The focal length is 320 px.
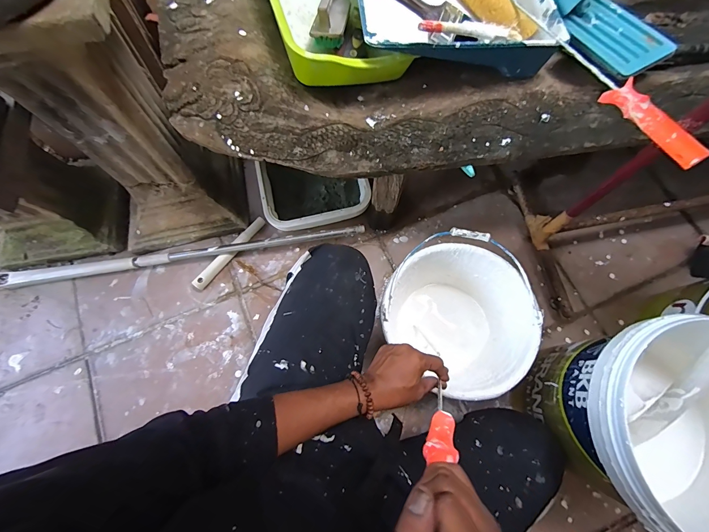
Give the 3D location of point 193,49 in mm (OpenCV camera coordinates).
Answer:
(-261, -353, 522)

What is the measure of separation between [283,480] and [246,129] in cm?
53.0

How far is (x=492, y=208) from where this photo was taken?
89.7cm

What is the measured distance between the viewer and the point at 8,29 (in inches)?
13.61

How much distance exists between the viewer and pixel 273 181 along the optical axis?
0.898 m

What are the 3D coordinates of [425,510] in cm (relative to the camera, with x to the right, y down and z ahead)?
(5.0, 17.3, 22.7)

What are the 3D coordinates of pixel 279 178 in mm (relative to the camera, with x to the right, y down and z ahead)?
(-212, -247, 904)

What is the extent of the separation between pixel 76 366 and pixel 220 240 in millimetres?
467

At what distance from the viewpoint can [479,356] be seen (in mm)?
732

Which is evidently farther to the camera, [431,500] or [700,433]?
[700,433]

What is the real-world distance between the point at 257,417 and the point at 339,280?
250mm

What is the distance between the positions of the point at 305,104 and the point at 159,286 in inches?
24.83

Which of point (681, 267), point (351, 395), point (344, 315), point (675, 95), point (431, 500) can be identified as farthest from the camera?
point (681, 267)

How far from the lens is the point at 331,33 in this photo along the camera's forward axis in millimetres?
549

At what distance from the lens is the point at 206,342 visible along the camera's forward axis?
0.810 meters

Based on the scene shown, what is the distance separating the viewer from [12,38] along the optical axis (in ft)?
1.154

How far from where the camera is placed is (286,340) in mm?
507

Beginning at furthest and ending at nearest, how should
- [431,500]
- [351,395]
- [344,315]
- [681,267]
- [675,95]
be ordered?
[681,267]
[675,95]
[344,315]
[351,395]
[431,500]

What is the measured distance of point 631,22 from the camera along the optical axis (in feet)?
1.932

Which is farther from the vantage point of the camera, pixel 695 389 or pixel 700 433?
pixel 700 433

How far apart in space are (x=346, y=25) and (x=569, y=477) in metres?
1.001

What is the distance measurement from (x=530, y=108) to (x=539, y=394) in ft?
1.797

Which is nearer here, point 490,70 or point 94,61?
point 94,61
